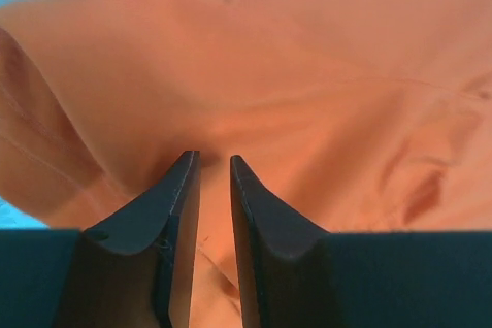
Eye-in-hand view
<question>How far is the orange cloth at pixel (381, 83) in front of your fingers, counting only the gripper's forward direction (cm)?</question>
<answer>Roughly 5.6 centimeters</answer>
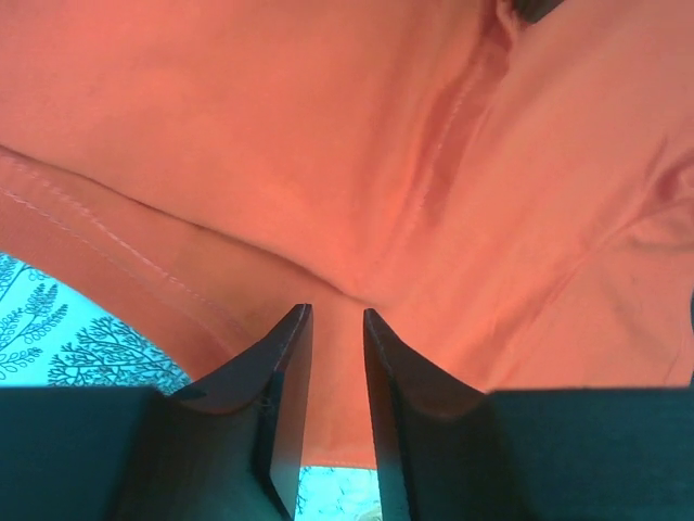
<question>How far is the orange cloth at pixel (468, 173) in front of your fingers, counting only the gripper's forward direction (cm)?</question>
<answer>Roughly 7.2 centimeters</answer>
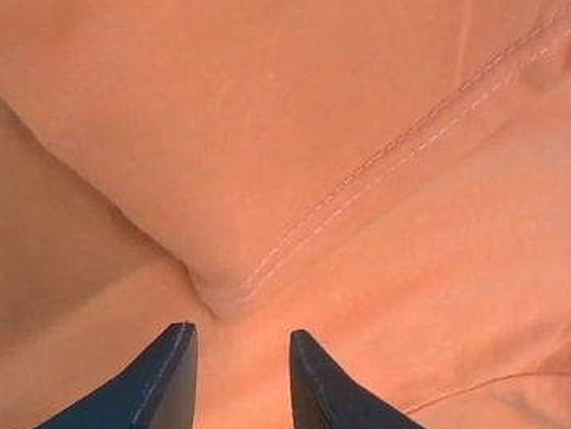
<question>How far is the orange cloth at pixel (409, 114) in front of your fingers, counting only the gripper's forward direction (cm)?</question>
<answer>Roughly 6.9 centimeters</answer>
